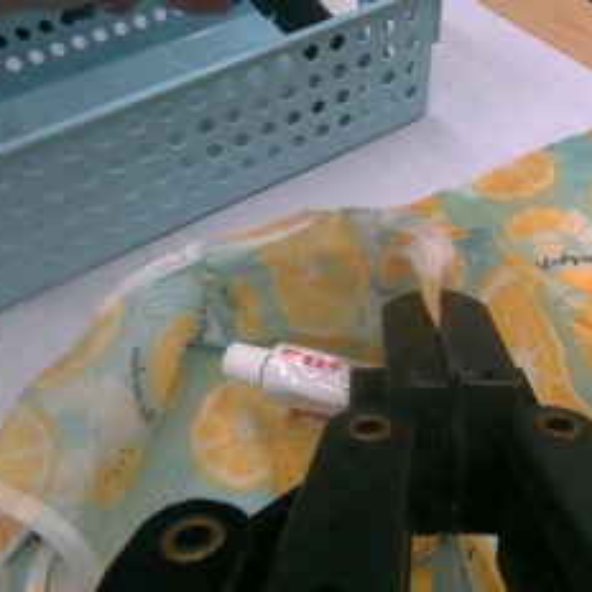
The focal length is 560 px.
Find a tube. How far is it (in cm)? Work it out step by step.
Pixel: (287, 373)
Edge pixels: (279, 402), (294, 345)
Apparent span = sqrt((294 - 279)^2 + (402 - 345)^2) = 59 px
Physical span ≈ 2.0 cm
Distance from the camera = focal length * physical span / apparent span = 560 * 2.0 / 59 = 19.0 cm
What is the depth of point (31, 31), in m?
0.36
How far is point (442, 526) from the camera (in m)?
0.09
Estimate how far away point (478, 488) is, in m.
0.08
